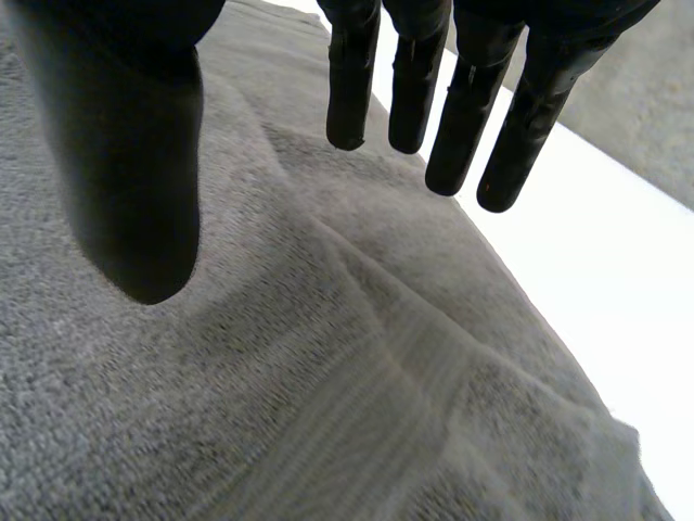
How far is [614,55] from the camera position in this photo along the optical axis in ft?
1.775

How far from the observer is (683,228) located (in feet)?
1.521

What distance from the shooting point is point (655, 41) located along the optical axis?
1.664 ft

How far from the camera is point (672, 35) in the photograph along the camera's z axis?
49.5 cm

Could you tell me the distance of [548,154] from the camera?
494mm

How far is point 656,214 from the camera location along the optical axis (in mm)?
473

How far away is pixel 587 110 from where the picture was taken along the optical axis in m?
0.579

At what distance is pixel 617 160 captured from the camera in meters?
0.562
